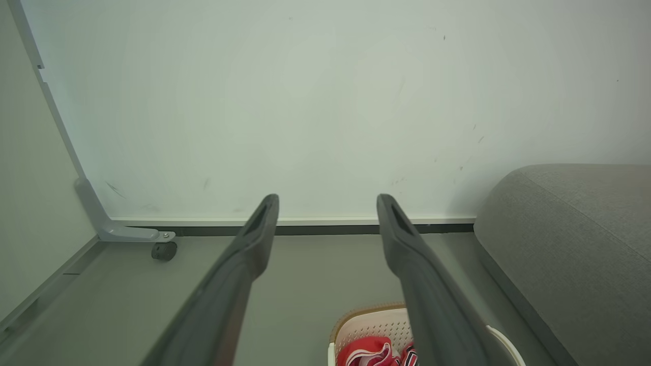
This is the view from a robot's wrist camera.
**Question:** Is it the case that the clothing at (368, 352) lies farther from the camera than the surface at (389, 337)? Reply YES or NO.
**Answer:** NO

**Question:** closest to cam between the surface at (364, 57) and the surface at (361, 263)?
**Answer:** the surface at (364, 57)

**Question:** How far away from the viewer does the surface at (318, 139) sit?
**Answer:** 67.8 cm

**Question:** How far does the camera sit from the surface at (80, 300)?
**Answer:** 58.1 cm

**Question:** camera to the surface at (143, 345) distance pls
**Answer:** 50.6 cm

